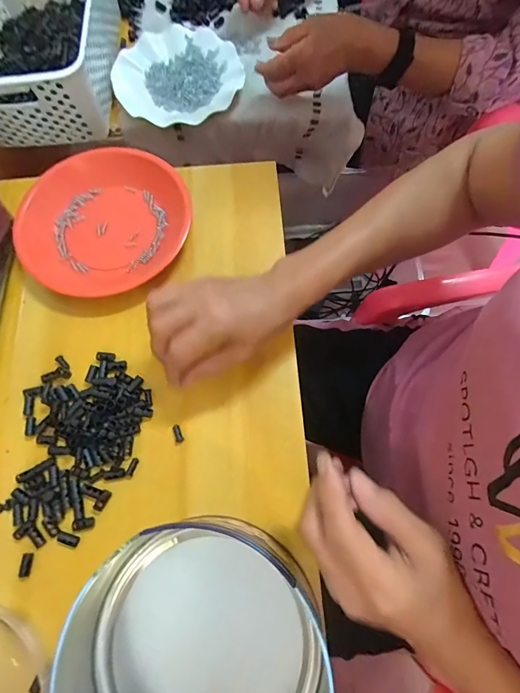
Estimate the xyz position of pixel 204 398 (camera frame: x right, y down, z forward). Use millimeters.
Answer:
(-56, 53, 380)

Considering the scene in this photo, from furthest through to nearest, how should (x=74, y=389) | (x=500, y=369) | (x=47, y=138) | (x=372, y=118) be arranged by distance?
(x=372, y=118) → (x=47, y=138) → (x=74, y=389) → (x=500, y=369)

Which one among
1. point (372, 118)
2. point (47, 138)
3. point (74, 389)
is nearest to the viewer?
point (74, 389)

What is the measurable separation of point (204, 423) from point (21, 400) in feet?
0.612

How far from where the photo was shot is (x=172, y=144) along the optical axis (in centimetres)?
57.6

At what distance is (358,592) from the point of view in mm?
218

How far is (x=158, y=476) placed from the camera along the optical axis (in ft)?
1.175

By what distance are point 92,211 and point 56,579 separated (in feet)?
1.281

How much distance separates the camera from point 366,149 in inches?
25.50

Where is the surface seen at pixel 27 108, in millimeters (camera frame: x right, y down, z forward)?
(-294, -302, 475)

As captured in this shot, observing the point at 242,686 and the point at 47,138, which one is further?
the point at 47,138

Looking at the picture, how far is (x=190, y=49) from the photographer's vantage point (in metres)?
0.565

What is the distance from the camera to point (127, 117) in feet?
1.758

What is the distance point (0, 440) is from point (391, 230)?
427 millimetres

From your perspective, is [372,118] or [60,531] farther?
[372,118]

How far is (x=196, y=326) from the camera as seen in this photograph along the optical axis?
30.6 cm

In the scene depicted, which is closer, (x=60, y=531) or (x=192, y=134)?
(x=60, y=531)

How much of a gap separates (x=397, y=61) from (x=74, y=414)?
0.578 m

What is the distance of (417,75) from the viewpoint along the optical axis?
0.491 m

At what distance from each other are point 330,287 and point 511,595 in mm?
248

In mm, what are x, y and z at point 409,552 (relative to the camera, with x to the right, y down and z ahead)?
(91, 126, 230)

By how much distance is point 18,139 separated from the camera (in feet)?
1.729

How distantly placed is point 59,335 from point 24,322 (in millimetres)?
49
